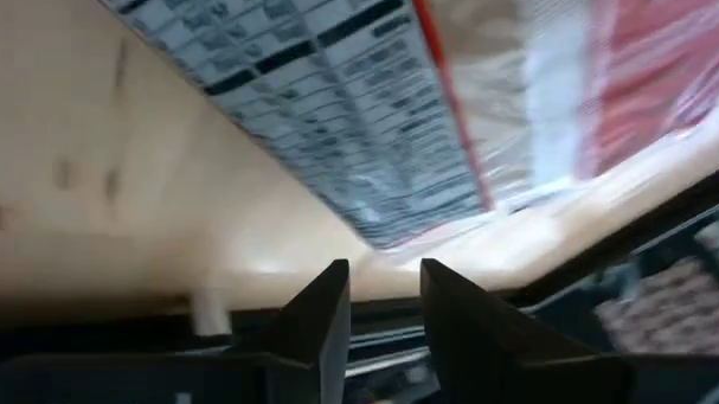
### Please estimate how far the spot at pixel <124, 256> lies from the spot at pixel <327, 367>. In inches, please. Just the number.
2.9

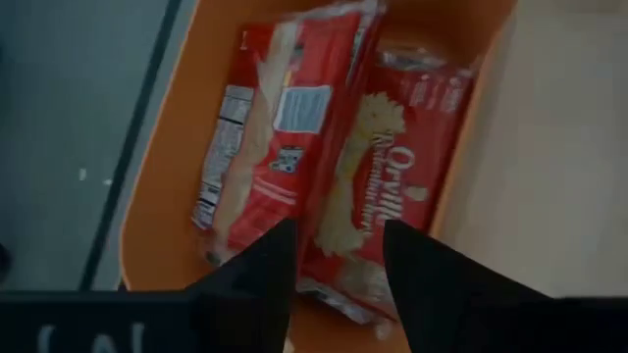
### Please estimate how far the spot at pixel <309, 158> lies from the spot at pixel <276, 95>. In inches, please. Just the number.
2.0

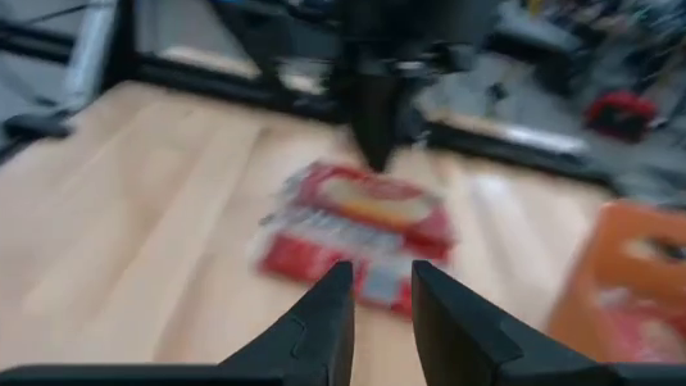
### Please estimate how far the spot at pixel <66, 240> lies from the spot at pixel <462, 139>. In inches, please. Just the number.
19.8

